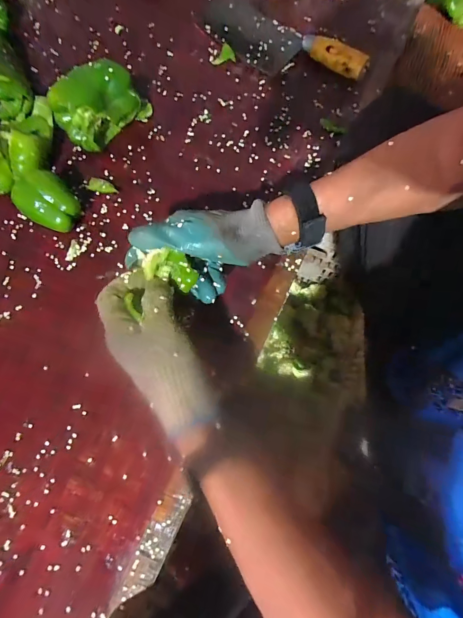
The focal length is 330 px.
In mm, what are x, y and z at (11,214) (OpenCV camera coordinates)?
(-300, -129, 444)

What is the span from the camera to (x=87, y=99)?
0.403 meters

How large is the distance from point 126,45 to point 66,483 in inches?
24.09

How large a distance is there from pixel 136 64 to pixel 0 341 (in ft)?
1.421

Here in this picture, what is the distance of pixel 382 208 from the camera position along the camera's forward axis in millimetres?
297

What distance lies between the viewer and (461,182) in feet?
0.901

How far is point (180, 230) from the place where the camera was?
29.5cm

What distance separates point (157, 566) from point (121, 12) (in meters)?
0.752

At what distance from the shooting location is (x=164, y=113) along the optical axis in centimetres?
46.9

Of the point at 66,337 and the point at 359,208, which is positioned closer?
the point at 359,208

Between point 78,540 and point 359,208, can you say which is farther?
point 78,540

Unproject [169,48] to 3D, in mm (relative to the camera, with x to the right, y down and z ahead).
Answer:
(-92, -387, 483)

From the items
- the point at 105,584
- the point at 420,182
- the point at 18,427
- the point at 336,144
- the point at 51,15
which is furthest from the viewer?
the point at 51,15

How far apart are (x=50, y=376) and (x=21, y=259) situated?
6.30 inches

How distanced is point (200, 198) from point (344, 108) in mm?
242

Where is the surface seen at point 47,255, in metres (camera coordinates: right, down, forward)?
(-0.244, -0.071, 0.431)

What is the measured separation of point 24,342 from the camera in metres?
0.408

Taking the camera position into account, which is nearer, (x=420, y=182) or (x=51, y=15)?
(x=420, y=182)

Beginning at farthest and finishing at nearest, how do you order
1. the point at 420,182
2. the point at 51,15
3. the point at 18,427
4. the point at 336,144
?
the point at 51,15
the point at 336,144
the point at 18,427
the point at 420,182

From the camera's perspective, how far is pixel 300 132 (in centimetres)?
45.8

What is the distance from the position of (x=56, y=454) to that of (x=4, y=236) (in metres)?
0.291

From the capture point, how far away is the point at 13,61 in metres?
0.468

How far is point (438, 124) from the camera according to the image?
0.267 m
